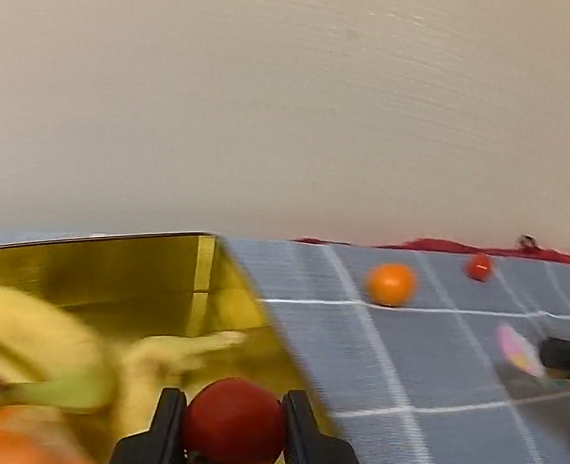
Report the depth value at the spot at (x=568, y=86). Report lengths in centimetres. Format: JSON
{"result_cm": 41.9}
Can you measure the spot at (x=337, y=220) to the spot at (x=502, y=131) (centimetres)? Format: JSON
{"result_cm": 21.9}
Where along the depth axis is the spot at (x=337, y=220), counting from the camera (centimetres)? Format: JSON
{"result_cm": 45.6}
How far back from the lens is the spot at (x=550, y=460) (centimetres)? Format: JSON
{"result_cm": 24.2}
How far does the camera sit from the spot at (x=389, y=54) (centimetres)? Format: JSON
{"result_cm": 37.1}
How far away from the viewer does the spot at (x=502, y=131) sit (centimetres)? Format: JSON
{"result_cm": 43.6}
